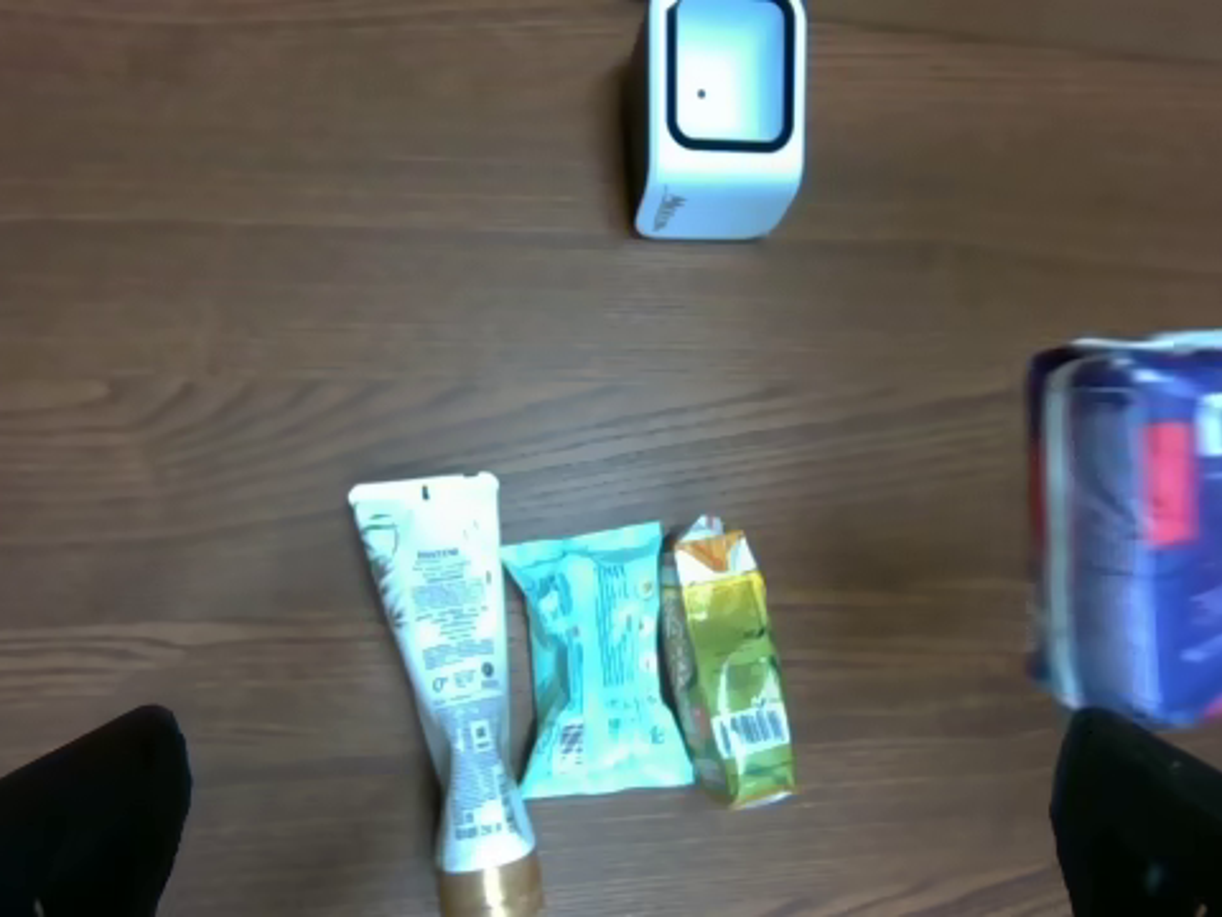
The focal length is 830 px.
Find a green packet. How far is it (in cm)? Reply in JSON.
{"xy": [714, 589], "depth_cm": 42.1}
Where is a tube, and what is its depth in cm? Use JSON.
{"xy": [431, 523], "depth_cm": 41.5}
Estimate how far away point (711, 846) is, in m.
0.44
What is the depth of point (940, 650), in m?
0.48
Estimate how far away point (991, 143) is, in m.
0.56
